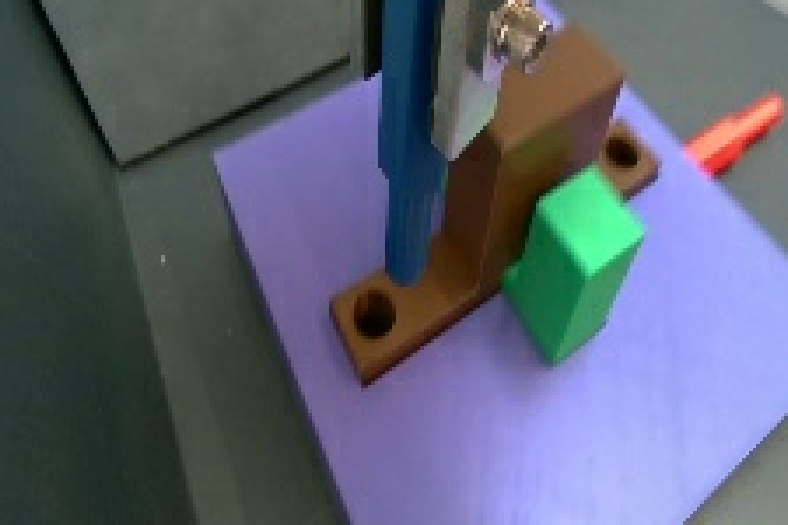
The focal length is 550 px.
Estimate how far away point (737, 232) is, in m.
0.274
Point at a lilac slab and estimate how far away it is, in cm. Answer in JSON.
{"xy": [488, 488], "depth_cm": 21.3}
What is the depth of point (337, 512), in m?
0.247
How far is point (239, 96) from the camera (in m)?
0.385
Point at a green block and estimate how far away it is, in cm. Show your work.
Pixel: (583, 239)
Edge pixels: (527, 243), (619, 285)
Size in pixels = sqrt((619 - 527)^2 + (285 - 243)^2) = 101 px
Real size: about 3.8 cm
Depth = focal length * real size / size in pixels = 550 * 3.8 / 101 = 20.7 cm
